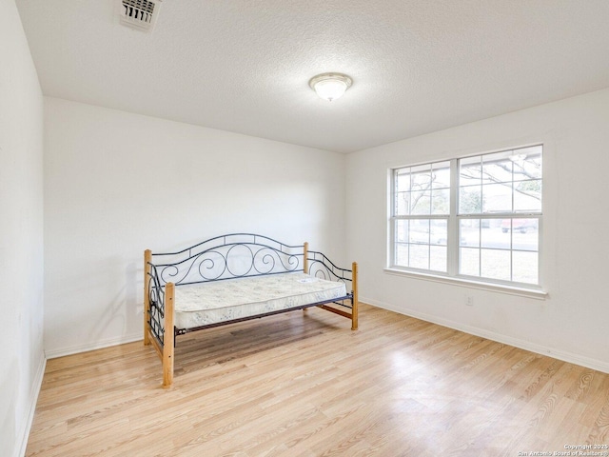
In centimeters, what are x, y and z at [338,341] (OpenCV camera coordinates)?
(35, 118, 312)

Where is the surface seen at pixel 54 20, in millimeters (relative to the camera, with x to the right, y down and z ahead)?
(-1413, -1176, 1688)

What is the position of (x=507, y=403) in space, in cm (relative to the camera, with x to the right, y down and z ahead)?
(140, 120, 206)

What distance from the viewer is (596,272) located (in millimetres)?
2547

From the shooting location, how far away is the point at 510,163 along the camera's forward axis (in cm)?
315

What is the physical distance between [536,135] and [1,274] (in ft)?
13.2

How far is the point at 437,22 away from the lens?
5.51ft

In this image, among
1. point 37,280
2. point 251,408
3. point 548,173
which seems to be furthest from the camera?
point 548,173

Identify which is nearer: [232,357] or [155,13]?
[155,13]

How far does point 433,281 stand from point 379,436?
2.38 metres

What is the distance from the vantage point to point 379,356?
277 cm

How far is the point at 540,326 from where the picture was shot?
9.35 ft

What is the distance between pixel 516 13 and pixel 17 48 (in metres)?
2.72

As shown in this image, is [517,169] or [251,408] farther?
[517,169]

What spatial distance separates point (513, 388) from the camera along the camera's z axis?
7.32 ft

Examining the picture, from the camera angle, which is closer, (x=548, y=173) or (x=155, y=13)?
(x=155, y=13)

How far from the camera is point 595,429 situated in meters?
1.79

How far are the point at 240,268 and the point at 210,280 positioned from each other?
1.35ft

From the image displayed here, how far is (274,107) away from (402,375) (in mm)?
2677

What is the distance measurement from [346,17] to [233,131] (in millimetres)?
2376

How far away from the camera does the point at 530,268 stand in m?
3.01

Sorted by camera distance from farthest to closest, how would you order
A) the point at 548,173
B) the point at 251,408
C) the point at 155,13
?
the point at 548,173 → the point at 251,408 → the point at 155,13

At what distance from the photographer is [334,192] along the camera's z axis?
4.80 metres
